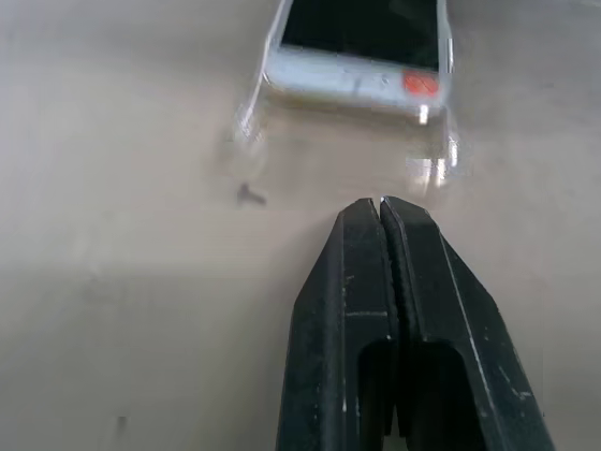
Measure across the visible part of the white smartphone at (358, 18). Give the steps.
Physical size ≈ 5.3 cm
Opposite edges: (279, 6), (450, 32)
Size in the image = √((450 - 279)² + (32 - 6)²) = 173 px
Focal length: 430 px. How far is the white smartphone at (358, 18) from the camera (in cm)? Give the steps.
Depth = focal length × physical size / size in the image = 430 × 5.3 / 173 = 13.2 cm
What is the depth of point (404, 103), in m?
0.12
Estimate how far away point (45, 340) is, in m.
0.08
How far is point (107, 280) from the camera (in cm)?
9.1
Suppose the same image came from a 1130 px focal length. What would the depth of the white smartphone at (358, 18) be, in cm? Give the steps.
Depth = focal length × physical size / size in the image = 1130 × 5.3 / 173 = 34.6 cm
